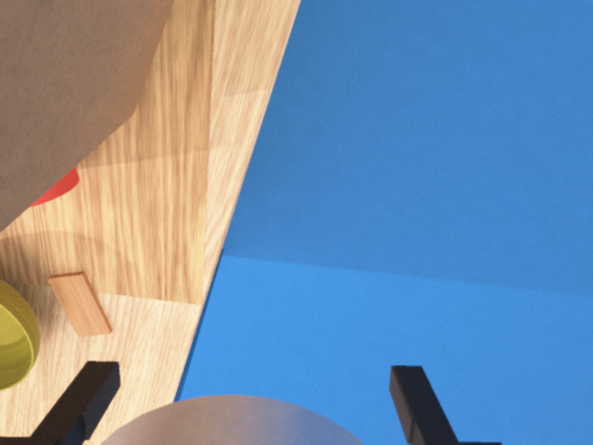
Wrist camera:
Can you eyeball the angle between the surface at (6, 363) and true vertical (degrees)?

38

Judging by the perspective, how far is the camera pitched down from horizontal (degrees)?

60

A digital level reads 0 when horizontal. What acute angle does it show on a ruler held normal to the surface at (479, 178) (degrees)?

90

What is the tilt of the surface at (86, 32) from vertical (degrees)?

0

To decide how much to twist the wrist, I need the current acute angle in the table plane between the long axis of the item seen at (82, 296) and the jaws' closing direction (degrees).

79

